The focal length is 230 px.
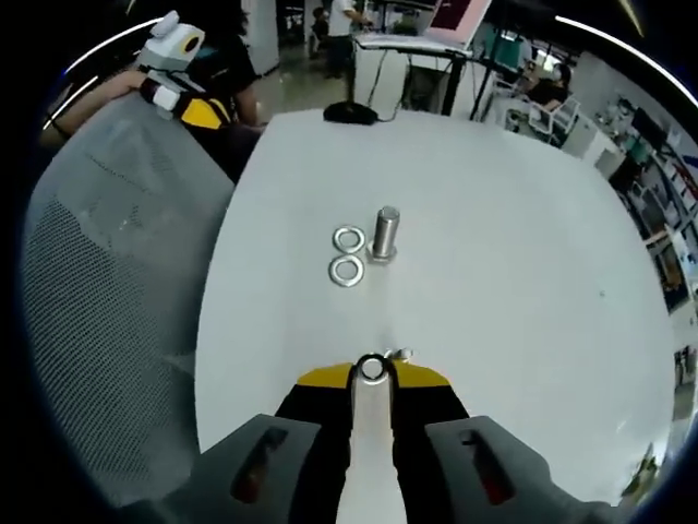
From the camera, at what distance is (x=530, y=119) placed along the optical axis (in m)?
1.394

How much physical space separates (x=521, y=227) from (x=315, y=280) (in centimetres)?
30.3

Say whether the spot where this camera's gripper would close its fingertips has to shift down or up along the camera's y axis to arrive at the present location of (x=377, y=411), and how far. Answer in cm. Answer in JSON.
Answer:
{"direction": "down", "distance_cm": 7.5}

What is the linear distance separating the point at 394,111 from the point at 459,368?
20.14 inches

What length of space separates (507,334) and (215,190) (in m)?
0.418

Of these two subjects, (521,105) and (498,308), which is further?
(521,105)

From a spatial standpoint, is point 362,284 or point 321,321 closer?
point 321,321

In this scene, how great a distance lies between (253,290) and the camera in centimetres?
22.0

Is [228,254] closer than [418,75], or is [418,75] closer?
[228,254]

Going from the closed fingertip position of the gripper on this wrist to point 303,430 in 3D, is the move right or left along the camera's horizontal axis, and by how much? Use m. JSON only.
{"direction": "left", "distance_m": 0.029}

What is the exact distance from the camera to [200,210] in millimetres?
247

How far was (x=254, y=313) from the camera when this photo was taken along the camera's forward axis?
0.208 m

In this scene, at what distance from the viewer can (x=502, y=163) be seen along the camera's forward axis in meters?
0.379

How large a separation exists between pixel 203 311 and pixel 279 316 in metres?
0.093

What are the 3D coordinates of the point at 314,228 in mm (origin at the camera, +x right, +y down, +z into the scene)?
(-59, -38, 263)

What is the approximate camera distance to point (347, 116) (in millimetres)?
385

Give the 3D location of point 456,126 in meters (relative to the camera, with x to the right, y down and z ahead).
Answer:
(0.212, -0.313, 0.440)

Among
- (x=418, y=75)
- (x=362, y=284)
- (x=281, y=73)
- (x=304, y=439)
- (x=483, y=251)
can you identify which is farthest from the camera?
(x=281, y=73)

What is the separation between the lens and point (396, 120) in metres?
0.421

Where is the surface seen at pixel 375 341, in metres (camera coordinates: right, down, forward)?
(0.010, 0.074, 0.204)

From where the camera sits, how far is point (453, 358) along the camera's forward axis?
0.197m

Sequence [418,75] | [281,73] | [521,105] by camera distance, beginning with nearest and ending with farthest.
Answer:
1. [521,105]
2. [418,75]
3. [281,73]

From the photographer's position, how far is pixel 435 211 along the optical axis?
0.290 m

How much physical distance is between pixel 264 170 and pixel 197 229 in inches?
5.48

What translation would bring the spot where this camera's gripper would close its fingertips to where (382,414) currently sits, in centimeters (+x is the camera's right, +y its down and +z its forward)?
(0.4, 7.8, 4.1)

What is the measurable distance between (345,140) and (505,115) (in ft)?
6.628

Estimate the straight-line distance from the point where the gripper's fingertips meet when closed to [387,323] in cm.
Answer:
8.6
